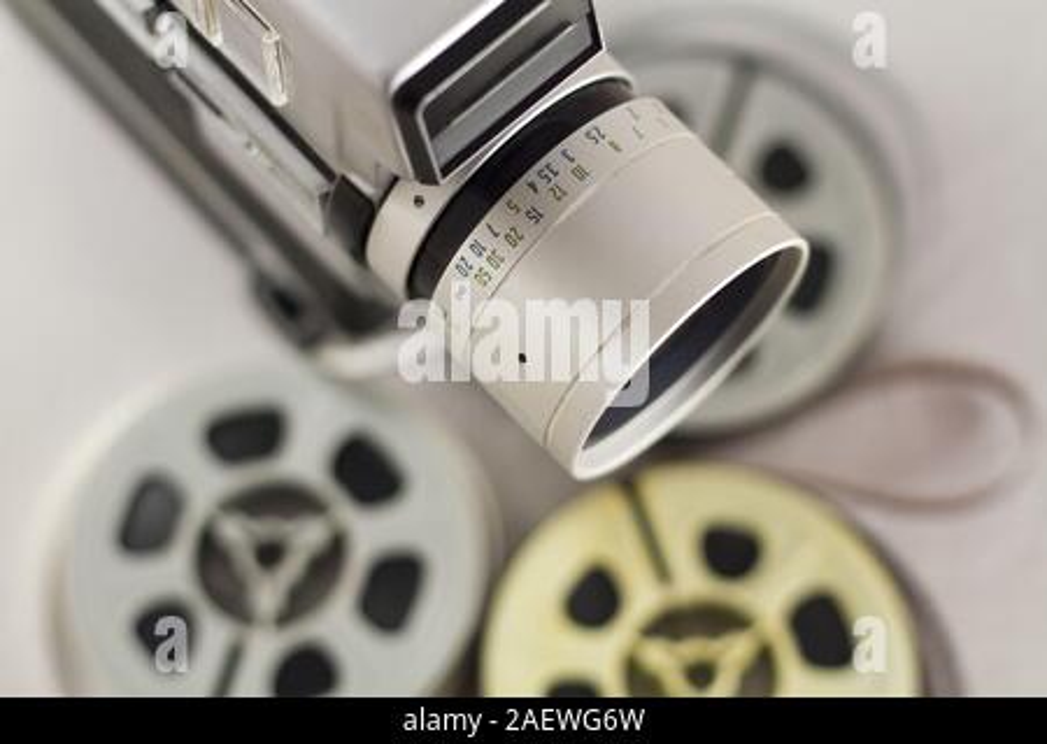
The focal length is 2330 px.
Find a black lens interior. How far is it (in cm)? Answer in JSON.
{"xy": [685, 347], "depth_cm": 36.8}
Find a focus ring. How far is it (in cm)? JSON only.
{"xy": [506, 177], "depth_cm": 32.9}
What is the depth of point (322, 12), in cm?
30.9
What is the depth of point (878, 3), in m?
0.44
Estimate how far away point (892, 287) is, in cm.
43.7
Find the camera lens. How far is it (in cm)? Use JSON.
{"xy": [599, 252], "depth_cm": 32.4}
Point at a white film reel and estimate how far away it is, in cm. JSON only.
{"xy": [273, 547], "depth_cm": 41.9}
